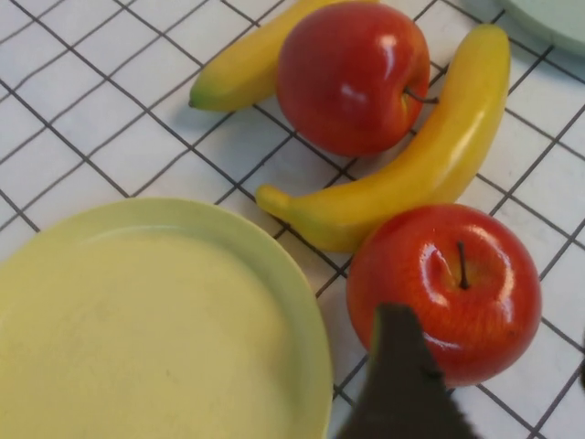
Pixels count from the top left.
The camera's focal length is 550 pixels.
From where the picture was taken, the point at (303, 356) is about twenty-seven centimetres away.
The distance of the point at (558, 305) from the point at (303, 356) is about thirteen centimetres.
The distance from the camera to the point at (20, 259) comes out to thirty centimetres.
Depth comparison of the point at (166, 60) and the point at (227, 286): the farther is the point at (166, 60).
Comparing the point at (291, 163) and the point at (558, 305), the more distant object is the point at (291, 163).
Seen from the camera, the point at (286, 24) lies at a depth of thirty-three centimetres.
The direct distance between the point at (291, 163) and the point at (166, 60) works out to twelve centimetres.
